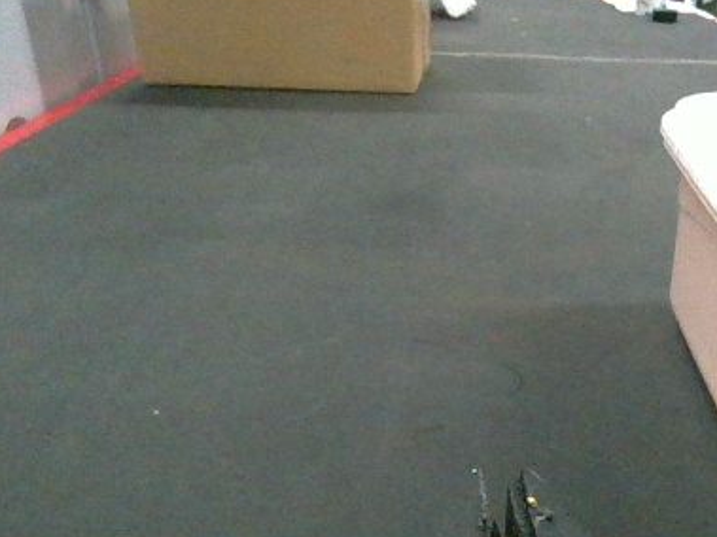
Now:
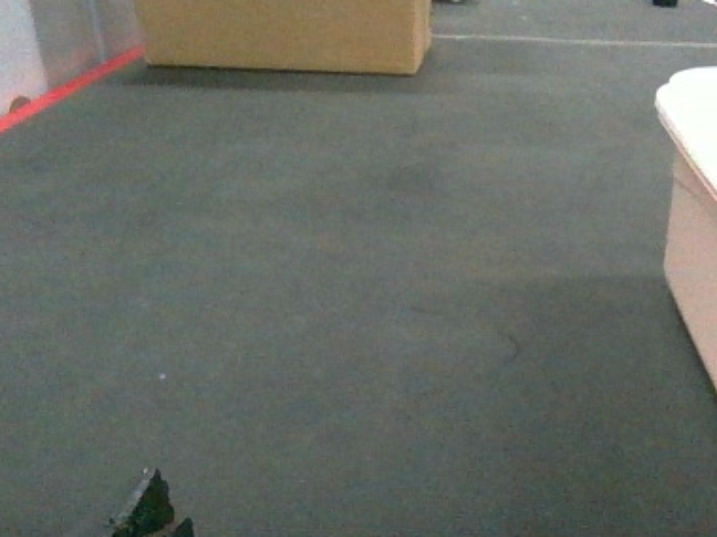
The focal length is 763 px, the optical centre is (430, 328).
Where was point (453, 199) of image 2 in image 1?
[453, 223]
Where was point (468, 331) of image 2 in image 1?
[469, 363]
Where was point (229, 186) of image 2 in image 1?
[226, 209]
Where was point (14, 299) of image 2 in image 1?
[4, 330]
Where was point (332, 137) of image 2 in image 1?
[330, 158]
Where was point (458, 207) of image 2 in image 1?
[459, 231]
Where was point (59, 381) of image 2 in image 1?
[49, 417]
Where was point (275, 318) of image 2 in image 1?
[271, 349]
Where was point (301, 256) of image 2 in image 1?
[299, 283]
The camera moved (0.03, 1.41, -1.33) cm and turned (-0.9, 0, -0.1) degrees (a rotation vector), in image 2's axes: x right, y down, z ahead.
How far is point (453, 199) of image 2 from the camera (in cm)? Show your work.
Match in image 1: (453, 223)
Lens distortion: small
With the camera's turn undone = (453, 223) rotated by (0.9, 0, 0.1) degrees = (453, 211)
Shift in y = 211 - 199 = 12 px
Pixels from centre = 211 - 328 = -117 px
Depth = (focal length · move down - pixels from centre · move ahead) / shift = (763 · 1.41 - (-117) · (-1.33)) / 12 = (1075.83 - 155.61) / 12 = 920.22 / 12 = 76.7 cm
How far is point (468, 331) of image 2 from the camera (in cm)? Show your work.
Match in image 1: (469, 363)
Lens distortion: small
With the camera's turn undone = (469, 363) rotated by (0.9, 0, 0.1) degrees = (469, 351)
Shift in y = 351 - 331 = 20 px
Pixels from centre = 351 - 328 = 23 px
Depth = (focal length · move down - pixels from centre · move ahead) / shift = (763 · 1.41 - 23 · (-1.33)) / 20 = (1075.83 - (-30.59)) / 20 = 1106.42 / 20 = 55.3 cm
